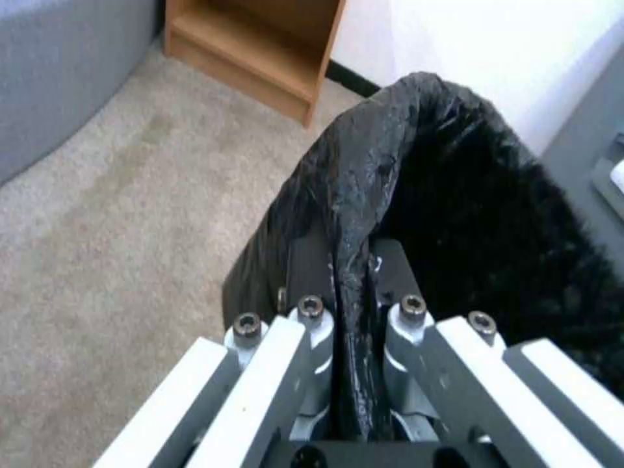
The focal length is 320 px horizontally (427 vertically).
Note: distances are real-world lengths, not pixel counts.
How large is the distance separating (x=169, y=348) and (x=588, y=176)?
44.47 inches

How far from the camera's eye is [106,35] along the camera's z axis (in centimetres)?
56.8

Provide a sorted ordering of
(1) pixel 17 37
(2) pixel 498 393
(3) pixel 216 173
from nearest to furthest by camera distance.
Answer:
(2) pixel 498 393 → (1) pixel 17 37 → (3) pixel 216 173

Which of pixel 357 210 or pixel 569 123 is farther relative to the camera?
pixel 569 123

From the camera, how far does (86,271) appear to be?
425mm

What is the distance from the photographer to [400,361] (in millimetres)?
95

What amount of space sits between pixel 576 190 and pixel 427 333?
114.0cm

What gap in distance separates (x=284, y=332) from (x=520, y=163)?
0.211m

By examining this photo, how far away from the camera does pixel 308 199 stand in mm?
138

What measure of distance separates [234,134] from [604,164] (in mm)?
971

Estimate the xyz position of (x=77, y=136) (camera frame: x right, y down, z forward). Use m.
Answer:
(-0.413, -0.128, 0.550)

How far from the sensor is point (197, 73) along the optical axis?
80.8cm

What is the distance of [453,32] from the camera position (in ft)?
3.246

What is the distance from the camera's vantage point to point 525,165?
22.1 cm

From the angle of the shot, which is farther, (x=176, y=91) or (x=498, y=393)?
(x=176, y=91)

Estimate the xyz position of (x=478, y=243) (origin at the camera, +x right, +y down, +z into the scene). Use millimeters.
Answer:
(129, 6, 250)

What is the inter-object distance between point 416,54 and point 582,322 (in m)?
0.951

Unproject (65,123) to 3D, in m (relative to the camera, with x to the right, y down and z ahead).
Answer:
(-0.411, -0.137, 0.521)

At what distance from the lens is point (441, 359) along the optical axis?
81 millimetres

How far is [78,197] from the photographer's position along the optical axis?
484 millimetres

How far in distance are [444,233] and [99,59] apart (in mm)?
621

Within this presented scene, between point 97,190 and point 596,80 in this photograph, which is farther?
point 596,80

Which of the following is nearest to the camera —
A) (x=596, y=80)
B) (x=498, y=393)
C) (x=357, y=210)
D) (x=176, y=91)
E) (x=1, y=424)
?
(x=498, y=393)
